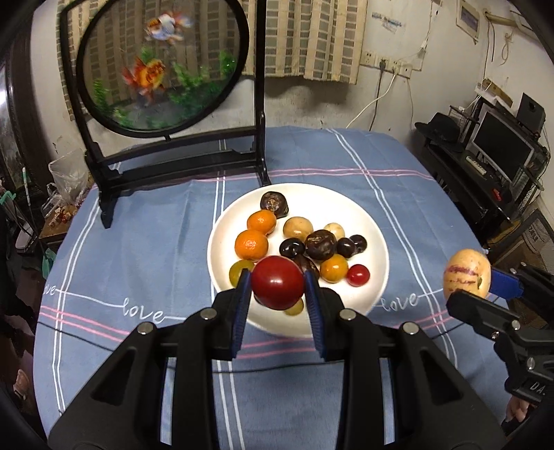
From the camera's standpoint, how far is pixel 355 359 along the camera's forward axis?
5.5cm

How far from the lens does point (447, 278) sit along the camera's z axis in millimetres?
92

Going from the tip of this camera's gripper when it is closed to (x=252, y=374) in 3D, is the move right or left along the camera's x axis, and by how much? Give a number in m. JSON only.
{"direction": "left", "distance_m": 0.028}

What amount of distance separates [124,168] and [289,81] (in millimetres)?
799

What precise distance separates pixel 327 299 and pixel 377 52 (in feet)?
3.878

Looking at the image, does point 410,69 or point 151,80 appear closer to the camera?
point 151,80

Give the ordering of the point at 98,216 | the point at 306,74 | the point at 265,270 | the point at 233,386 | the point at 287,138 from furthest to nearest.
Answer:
the point at 306,74 > the point at 287,138 > the point at 98,216 > the point at 233,386 > the point at 265,270

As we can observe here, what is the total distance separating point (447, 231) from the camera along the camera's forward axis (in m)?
0.331

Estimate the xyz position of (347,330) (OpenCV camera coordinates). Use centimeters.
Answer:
(2.7, 4.3, 7.1)

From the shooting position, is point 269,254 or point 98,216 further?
point 98,216

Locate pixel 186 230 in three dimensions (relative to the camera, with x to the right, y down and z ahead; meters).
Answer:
(-0.149, 0.018, 0.329)

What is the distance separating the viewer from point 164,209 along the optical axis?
14.07 inches

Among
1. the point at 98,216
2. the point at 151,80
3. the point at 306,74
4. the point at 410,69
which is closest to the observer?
the point at 151,80

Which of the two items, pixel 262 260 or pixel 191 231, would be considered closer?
pixel 262 260

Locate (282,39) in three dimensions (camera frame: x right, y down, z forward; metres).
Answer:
(0.022, -0.710, 0.618)

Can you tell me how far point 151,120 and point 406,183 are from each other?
53.5 centimetres

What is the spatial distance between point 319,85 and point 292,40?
279 mm

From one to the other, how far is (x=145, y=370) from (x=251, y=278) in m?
0.078

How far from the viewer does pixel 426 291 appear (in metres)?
0.260

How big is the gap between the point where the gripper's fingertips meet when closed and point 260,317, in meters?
0.131

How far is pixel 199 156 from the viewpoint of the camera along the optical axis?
0.379 meters

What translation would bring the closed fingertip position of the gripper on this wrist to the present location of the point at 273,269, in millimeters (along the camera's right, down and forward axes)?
(-1, -8, -17)

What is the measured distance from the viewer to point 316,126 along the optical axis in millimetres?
1055

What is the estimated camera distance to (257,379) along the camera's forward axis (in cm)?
19.6

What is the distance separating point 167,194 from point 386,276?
0.412m

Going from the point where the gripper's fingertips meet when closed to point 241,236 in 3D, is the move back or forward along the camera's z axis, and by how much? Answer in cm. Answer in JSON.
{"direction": "forward", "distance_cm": 14.6}

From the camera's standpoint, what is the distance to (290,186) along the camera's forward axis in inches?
14.57
